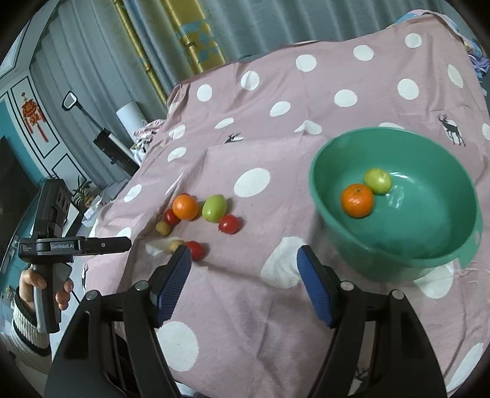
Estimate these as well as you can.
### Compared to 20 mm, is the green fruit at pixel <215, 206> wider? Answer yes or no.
Yes.

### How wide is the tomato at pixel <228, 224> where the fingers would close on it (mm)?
Roughly 29 mm.

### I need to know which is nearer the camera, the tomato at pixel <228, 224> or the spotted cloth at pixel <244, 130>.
The tomato.

